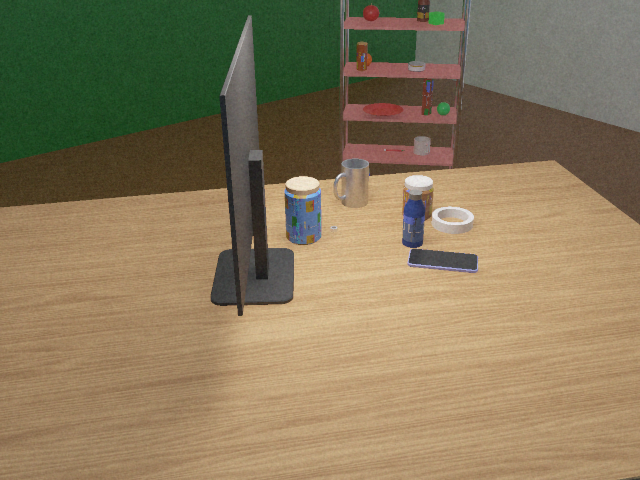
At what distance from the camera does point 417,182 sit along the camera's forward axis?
164.4 cm

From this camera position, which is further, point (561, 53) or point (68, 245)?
point (561, 53)

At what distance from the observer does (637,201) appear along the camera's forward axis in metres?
3.571

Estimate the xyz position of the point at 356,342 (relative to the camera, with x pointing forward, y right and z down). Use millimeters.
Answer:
(1246, 68, 190)

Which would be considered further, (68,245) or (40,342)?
(68,245)

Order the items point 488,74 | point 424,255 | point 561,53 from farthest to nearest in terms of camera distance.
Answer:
point 488,74 → point 561,53 → point 424,255

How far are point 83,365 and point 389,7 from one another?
4968 millimetres

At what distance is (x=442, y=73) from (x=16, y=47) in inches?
98.26

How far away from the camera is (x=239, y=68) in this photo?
1176 millimetres

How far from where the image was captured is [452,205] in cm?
175.3

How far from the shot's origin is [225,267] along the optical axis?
4.822ft

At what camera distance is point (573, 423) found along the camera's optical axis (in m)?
1.058

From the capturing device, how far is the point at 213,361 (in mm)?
1202

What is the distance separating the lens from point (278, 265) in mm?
1475

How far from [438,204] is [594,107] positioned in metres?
3.473

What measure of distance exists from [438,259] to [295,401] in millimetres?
538

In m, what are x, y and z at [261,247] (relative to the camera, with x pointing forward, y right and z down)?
(1.387, -0.121, 0.015)
